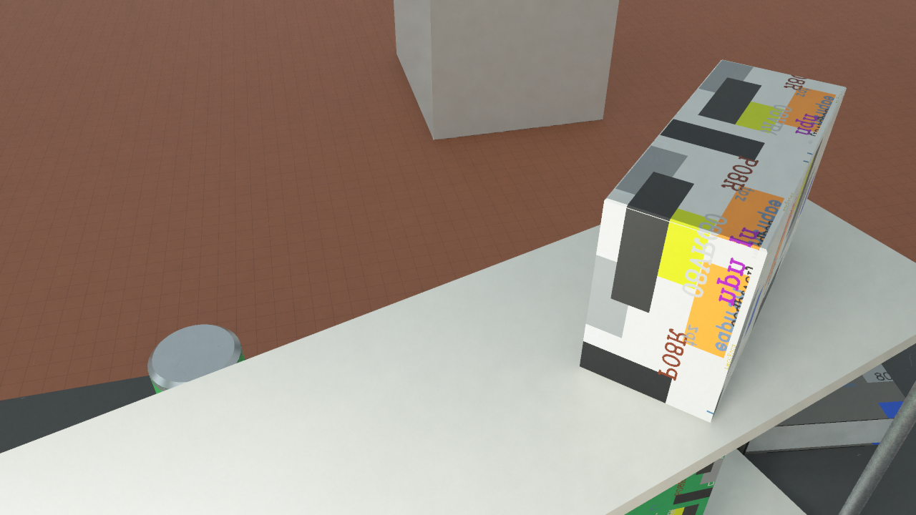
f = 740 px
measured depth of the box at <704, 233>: 28 cm
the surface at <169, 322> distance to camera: 176 cm
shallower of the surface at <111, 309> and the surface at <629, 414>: The surface at <629, 414>
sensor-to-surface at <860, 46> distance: 304 cm
